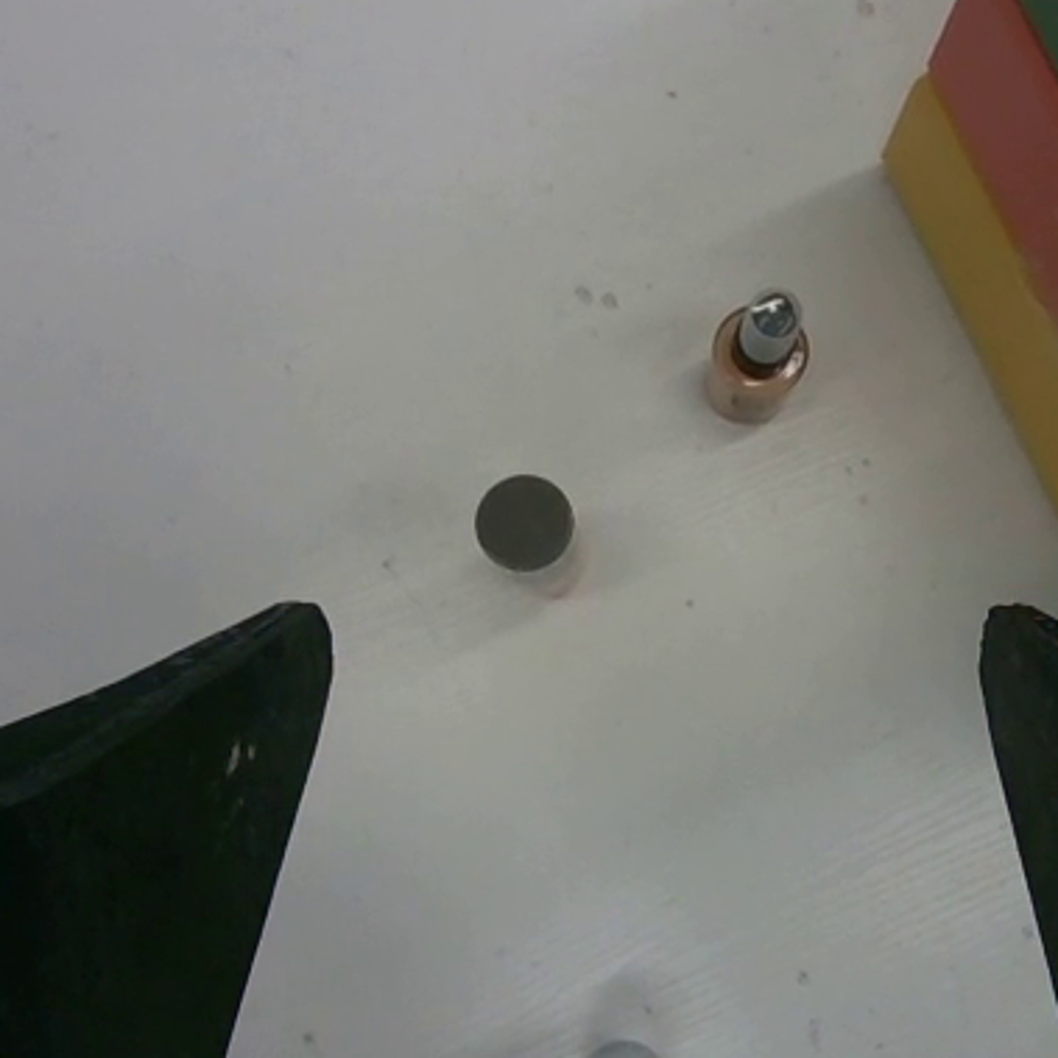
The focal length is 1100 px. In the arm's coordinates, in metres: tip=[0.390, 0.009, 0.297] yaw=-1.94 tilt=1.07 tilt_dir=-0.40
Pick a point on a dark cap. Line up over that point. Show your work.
Dark cap: at (526, 523)
Where the gripper would land: (644, 687)
Offset right in the image ≈ -0.037 m
Offset up in the image ≈ 0.046 m
Image right, in the arm's axes = (cos(yaw), sin(yaw)) = (cos(-1.94), sin(-1.94)) = (-0.361, -0.933)
Image up, in the arm's axes = (-sin(yaw), cos(yaw)) = (0.933, -0.361)
Move = offset right × image right + offset up × image up = -0.037 × (-0.361, -0.933) + 0.046 × (0.933, -0.361) = (0.056, 0.018) m
Target = tip + move = (0.390, 0.009) + (0.056, 0.018) = (0.446, 0.027) m
Length of the move = √(0.056² + 0.018²) = 0.059 m
Lined up already (within 0.02 m)? 0.059 ≥ 0.02, so no
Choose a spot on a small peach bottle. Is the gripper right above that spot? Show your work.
Small peach bottle: at (757, 355)
Where the gripper would land: (644, 687)
Offset right in the image ≈ 0.039 m
Offset up in the image ≈ 0.113 m
Image right, in the arm's axes = (cos(yaw), sin(yaw)) = (cos(-1.94), sin(-1.94)) = (-0.361, -0.933)
Image up, in the arm's axes = (-sin(yaw), cos(yaw)) = (0.933, -0.361)
Move = offset right × image right + offset up × image up = 0.039 × (-0.361, -0.933) + 0.113 × (0.933, -0.361) = (0.091, -0.077) m
Target = tip + move = (0.390, 0.009) + (0.091, -0.077) = (0.481, -0.068) m
Length of the move = √(0.091² + (-0.077)²) = 0.119 m
Lined up (within 0.02 m)? 0.119 ≥ 0.02, so no
